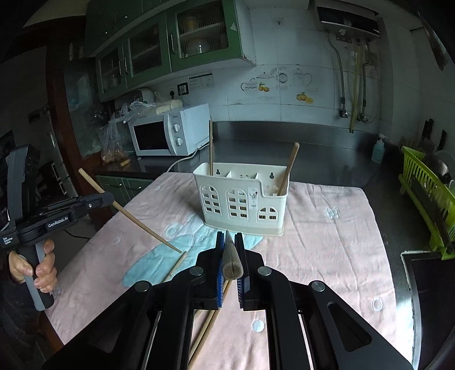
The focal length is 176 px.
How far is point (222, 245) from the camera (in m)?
0.104
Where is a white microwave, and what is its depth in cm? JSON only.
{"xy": [171, 131], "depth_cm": 82.8}
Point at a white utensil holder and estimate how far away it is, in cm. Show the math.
Pixel: (242, 205)
Edge pixels: (199, 196), (285, 201)
Size in pixels = √((285 - 199)² + (201 - 196)²) = 86 px
Real size ≈ 18.6 cm
Depth = focal length × real size / size in pixels = 176 × 18.6 / 86 = 38.1 cm
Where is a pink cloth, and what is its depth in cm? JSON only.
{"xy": [327, 228], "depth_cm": 37.0}
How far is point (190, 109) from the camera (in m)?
0.821
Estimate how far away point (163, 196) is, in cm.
57.2
